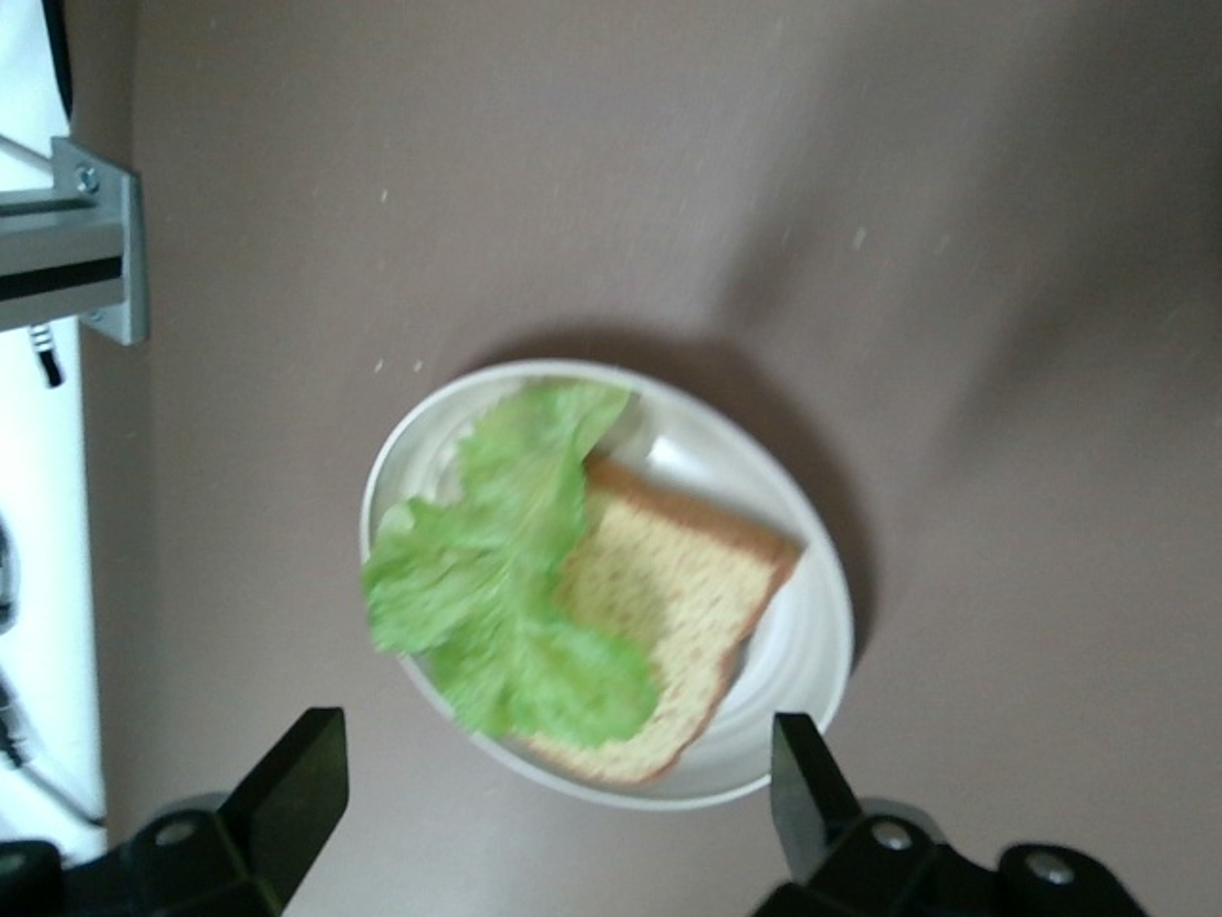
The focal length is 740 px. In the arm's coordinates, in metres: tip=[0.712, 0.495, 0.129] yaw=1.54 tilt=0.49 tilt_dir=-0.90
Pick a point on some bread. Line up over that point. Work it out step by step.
Bread: pixel (669, 572)
Spot straight below the gripper: (705, 503)
Error right in the image ≈ -0.010 m
Error up in the image ≈ -0.025 m
Image right, in the arm's axes = (cos(yaw), sin(yaw)) = (cos(1.54), sin(1.54)) = (0.031, 1.000)
Image up, in the arm's axes = (-sin(yaw), cos(yaw)) = (-1.000, 0.031)
Move = error right × image right + error up × image up = -0.010 × (0.031, 1.000) + (-0.025) × (-1.000, 0.031) = (0.025, -0.011) m
Goal = tip + move = (0.712, 0.495) + (0.025, -0.011) = (0.737, 0.484) m
Length of the move = √(0.025² + (-0.011)²) = 0.027 m
Lined up already (within 0.02 m)? 0.027 ≥ 0.02, so no
